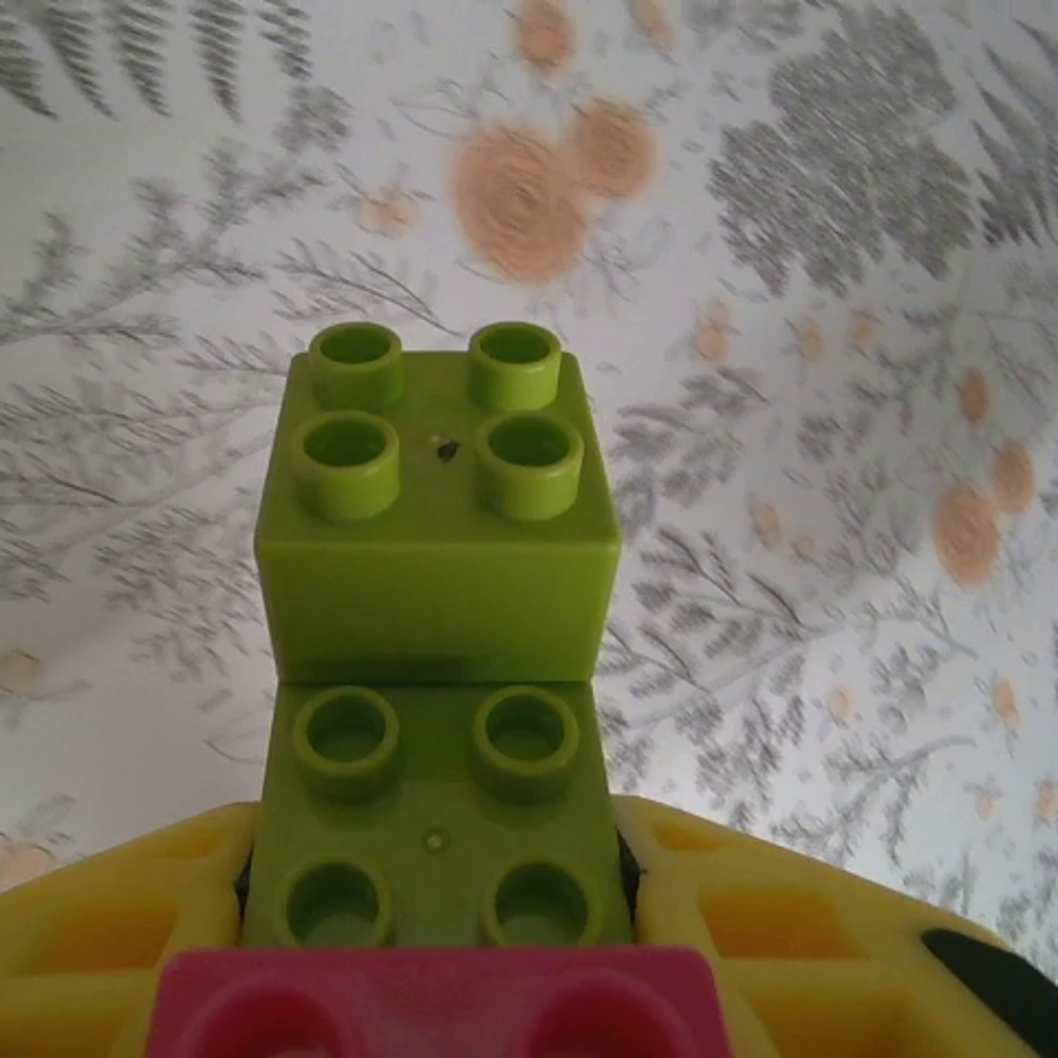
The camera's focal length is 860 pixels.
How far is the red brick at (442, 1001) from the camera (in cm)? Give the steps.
True span ~ 3.6 cm
Edges: (157, 1001), (719, 1001)
Span in the image = 719 - 157 = 562 px
Depth = focal length * true span / span in the image = 860 * 3.6 / 562 = 5.5 cm
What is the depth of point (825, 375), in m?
0.299
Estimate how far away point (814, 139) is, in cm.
30.6
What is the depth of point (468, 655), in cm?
8.1
